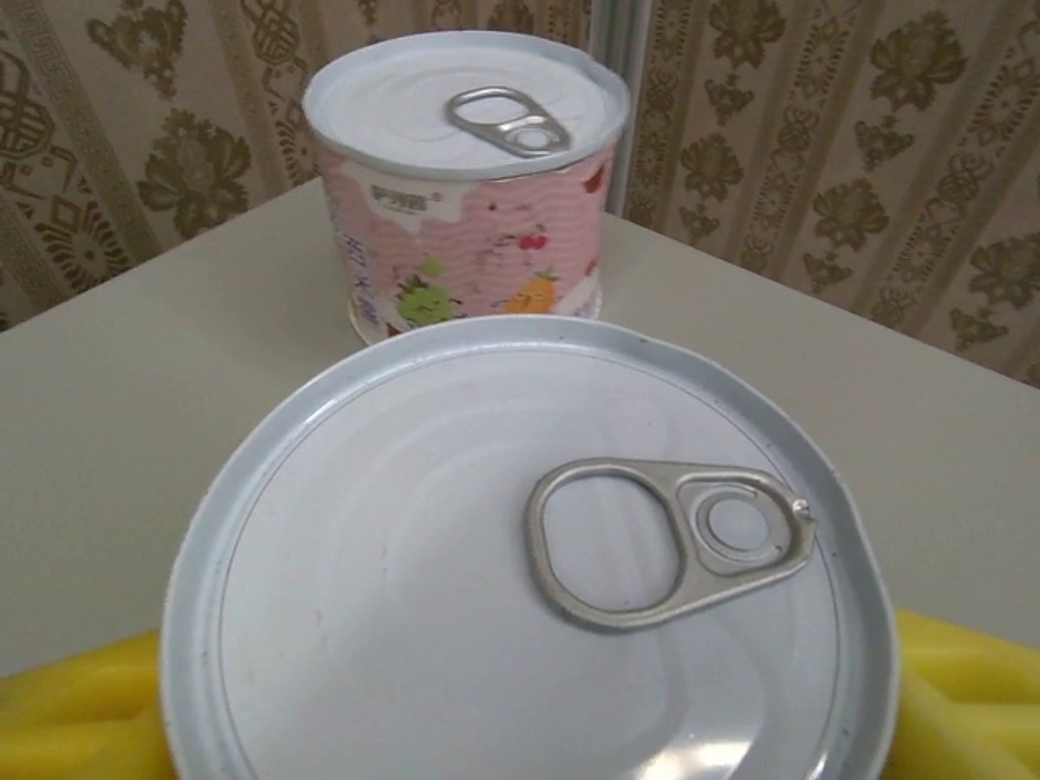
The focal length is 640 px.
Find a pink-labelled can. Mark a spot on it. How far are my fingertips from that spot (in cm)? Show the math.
Where the fingertips would meet: at (537, 622), depth ≈ 9.4 cm
Pink-labelled can: at (467, 142), depth ≈ 13.4 cm
Forward = object depth - fingertip depth = 13.4 - 9.4 = 4.0 cm
Right of the fingertips ≈ -1.4 cm
Down from the fingertips ≈ -8.7 cm
Total distance = sqrt(forward^2 + right^2 + down^2) = sqrt(4.0^2 + (-1.4)^2 + (-8.7)^2) = 9.7 cm
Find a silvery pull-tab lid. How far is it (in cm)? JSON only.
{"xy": [532, 134], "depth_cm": 13.8}
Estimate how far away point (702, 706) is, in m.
0.061
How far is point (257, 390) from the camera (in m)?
0.166
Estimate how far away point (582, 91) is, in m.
0.153
